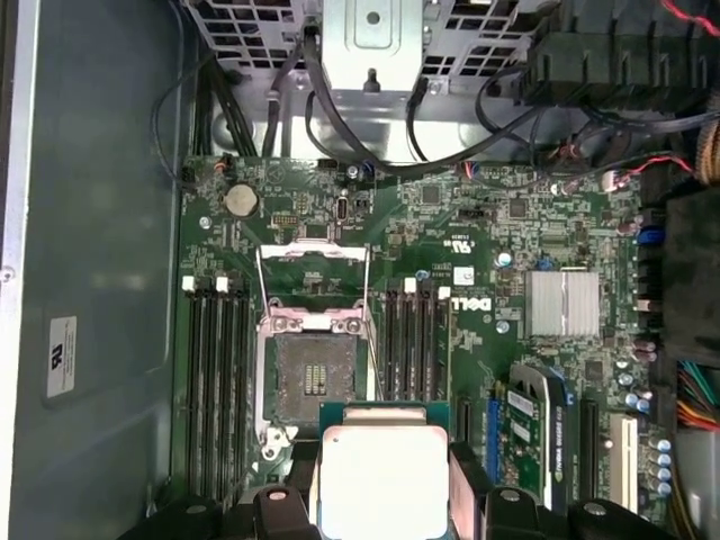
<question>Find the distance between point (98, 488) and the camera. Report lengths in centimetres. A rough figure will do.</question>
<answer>20cm</answer>
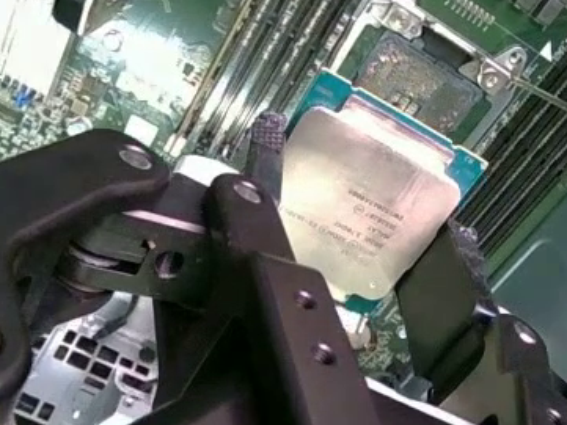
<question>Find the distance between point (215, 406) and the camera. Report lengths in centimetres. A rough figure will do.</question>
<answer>7cm</answer>
